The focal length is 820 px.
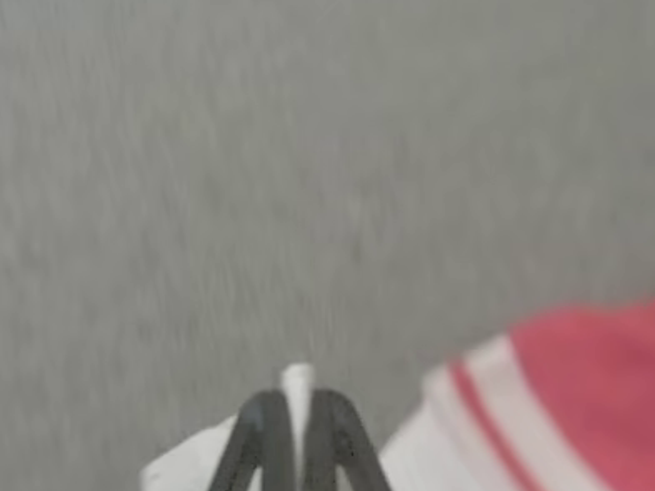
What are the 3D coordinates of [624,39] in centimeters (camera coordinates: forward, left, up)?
(20.2, -7.0, 4.8)

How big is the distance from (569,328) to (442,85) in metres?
0.071

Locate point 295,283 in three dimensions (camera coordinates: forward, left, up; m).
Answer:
(0.160, 0.006, -0.008)

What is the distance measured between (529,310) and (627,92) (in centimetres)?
6.5

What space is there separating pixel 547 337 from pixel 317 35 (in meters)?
0.098

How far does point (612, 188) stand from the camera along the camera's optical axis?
174 millimetres

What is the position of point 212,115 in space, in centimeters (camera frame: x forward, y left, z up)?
(18.8, 2.6, 2.9)

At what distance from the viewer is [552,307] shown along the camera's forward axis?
0.157m

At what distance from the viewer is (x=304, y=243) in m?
0.166

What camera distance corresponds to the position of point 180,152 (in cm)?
18.1

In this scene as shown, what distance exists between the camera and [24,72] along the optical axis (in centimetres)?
19.9

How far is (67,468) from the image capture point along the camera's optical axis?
5.42 inches

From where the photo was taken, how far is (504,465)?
135 mm

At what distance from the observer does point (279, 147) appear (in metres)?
0.182

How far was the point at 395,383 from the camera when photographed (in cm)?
14.7

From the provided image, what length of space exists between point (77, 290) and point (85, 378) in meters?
0.020

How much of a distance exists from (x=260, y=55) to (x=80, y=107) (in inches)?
1.73
